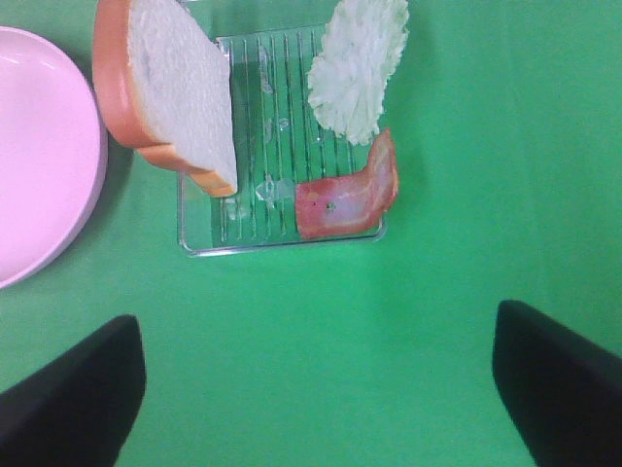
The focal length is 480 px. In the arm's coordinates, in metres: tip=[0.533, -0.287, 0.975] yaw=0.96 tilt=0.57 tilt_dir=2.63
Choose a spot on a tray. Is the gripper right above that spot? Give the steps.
Tray: at (284, 150)
Where the gripper would land: (323, 326)
Gap right in the image ≈ -0.028 m
Gap up in the image ≈ 0.128 m
Image right, in the arm's axes = (cos(yaw), sin(yaw)) = (cos(0.96), sin(0.96)) = (0.574, 0.819)
Image up, in the arm's axes = (-sin(yaw), cos(yaw)) = (-0.819, 0.574)
Move = gap right × image right + gap up × image up = -0.028 × (0.574, 0.819) + 0.128 × (-0.819, 0.574) = (-0.121, 0.051) m
Target = tip + move = (0.533, -0.287) + (-0.121, 0.051) = (0.412, -0.236) m
Distance to move = √((-0.121)² + 0.051²) = 0.131 m
Lined up (within 0.02 m)? 0.131 ≥ 0.02, so no
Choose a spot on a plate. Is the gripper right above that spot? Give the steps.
Plate: at (52, 133)
Where the gripper would land: (323, 326)
Gap right in the image ≈ -0.201 m
Gap up in the image ≈ 0.141 m
Image right, in the arm's axes = (cos(yaw), sin(yaw)) = (cos(0.96), sin(0.96)) = (0.574, 0.819)
Image up, in the arm's axes = (-sin(yaw), cos(yaw)) = (-0.819, 0.574)
Move = gap right × image right + gap up × image up = -0.201 × (0.574, 0.819) + 0.141 × (-0.819, 0.574) = (-0.231, -0.084) m
Target = tip + move = (0.533, -0.287) + (-0.231, -0.084) = (0.302, -0.371) m
Distance to move = √((-0.231)² + (-0.084)²) = 0.246 m
Lined up (within 0.02 m)? 0.246 ≥ 0.02, so no
